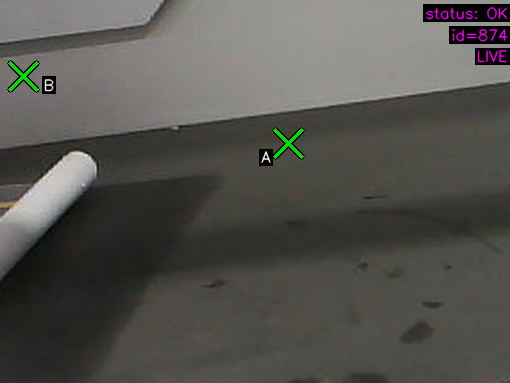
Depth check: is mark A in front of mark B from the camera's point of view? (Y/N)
Y.

